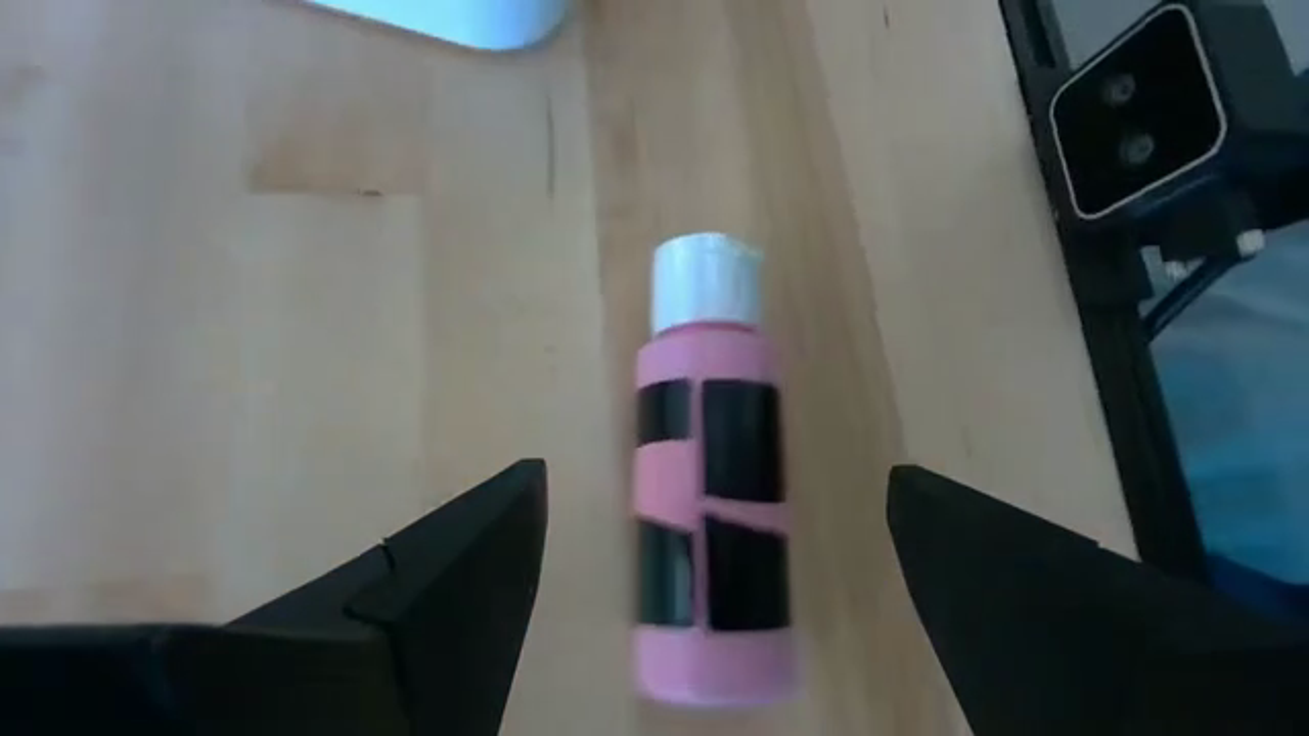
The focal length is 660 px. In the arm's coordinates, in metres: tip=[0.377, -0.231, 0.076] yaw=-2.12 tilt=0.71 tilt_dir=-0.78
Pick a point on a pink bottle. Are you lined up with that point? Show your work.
Pink bottle: at (716, 647)
Spot straight below the gripper: (686, 510)
Offset right in the image ≈ 0.006 m
Offset up in the image ≈ -0.025 m
Image right, in the arm's axes = (cos(yaw), sin(yaw)) = (cos(-2.12), sin(-2.12)) = (-0.522, -0.853)
Image up, in the arm's axes = (-sin(yaw), cos(yaw)) = (0.853, -0.522)
Move = offset right · image right + offset up · image up = 0.006 · (-0.522, -0.853) + (-0.025) · (0.853, -0.522) = (-0.024, 0.008) m
New position = tip + move = (0.377, -0.231) + (-0.024, 0.008) = (0.353, -0.223) m
Length of the move = √((-0.024)² + 0.008²) = 0.025 m
Lined up (within 0.02 m)? 0.025 ≥ 0.02, so no
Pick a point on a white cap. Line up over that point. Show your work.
White cap: at (706, 264)
Spot straight below the gripper: (686, 510)
Offset right in the image ≈ 0.005 m
Offset up in the image ≈ 0.056 m
Image right, in the arm's axes = (cos(yaw), sin(yaw)) = (cos(-2.12), sin(-2.12)) = (-0.522, -0.853)
Image up, in the arm's axes = (-sin(yaw), cos(yaw)) = (0.853, -0.522)
Move = offset right · image right + offset up · image up = 0.005 · (-0.522, -0.853) + 0.056 · (0.853, -0.522) = (0.045, -0.033) m
New position = tip + move = (0.377, -0.231) + (0.045, -0.033) = (0.422, -0.264) m
Length of the move = √(0.045² + (-0.033)²) = 0.056 m
Lined up before moving (within 0.02 m)? 0.056 ≥ 0.02, so no
